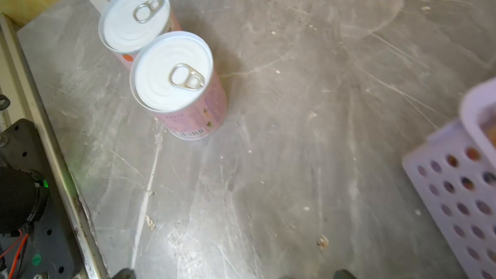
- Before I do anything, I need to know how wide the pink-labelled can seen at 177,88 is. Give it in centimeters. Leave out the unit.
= 7.3
